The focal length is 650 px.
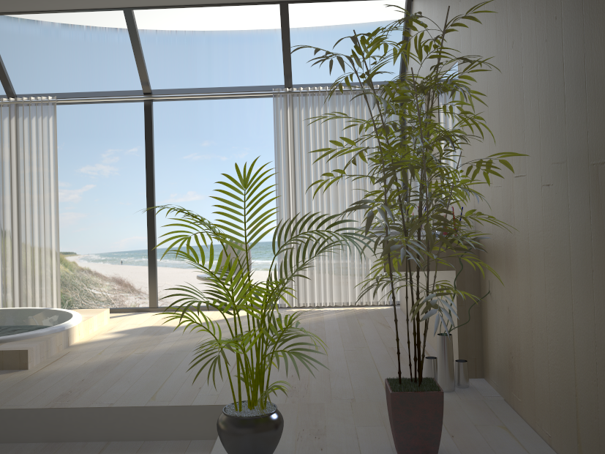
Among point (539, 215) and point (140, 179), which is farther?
point (140, 179)

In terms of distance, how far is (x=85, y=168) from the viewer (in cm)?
1557

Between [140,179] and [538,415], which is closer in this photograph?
[538,415]

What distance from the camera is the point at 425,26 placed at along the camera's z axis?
2.39 meters

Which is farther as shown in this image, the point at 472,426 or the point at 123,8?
the point at 123,8

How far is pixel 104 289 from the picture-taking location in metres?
15.8

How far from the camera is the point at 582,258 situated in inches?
88.3

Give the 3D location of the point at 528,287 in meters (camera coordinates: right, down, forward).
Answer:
(0.97, 0.26, 2.82)

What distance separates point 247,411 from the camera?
8.20 feet

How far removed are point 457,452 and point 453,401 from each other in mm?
660

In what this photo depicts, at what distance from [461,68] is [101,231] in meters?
13.3

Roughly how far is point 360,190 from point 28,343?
3.18 meters

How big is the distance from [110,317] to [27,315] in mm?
726

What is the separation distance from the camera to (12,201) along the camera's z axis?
242 inches

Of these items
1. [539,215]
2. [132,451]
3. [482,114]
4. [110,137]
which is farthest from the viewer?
[110,137]

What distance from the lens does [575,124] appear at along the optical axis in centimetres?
225

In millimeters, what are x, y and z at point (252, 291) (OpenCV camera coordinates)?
(-182, 229, 2337)

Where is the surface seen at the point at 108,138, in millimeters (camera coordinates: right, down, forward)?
(-4782, -2192, 15788)

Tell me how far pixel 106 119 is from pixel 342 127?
11129mm

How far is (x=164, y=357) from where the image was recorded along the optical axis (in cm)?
434

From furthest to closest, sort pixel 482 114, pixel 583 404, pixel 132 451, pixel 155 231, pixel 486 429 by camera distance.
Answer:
pixel 155 231
pixel 482 114
pixel 132 451
pixel 486 429
pixel 583 404

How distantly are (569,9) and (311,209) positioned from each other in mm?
3990

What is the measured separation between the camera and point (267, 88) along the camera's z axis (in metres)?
6.20
